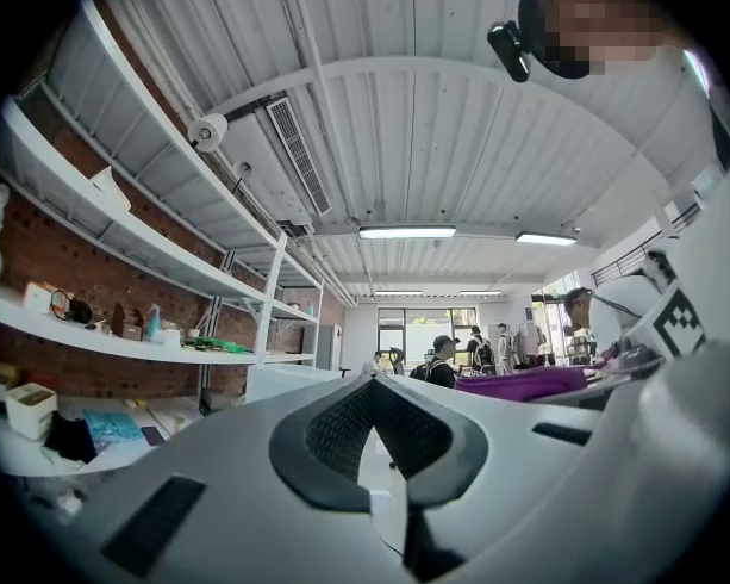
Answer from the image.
- Give me the depth of pixel 432,137. Use m. Roughly is fine.
- 1.3 meters
- Could you figure out which of pixel 343,260 and pixel 239,229 is farther away?
- Pixel 343,260
- Find the distance between pixel 239,229 and pixel 343,260. Use m. Roughly is fine.
- 2.7 meters
- What's the distance to pixel 251,347 from the camera position, in m? Roughly is fine.
- 1.9 meters
- Check which of pixel 330,339 and pixel 361,157 is farther from the camera.
- Pixel 330,339
- How far does pixel 393,234 lie from the point of view of this shot, in m? Roughly is fine.
- 2.1 meters
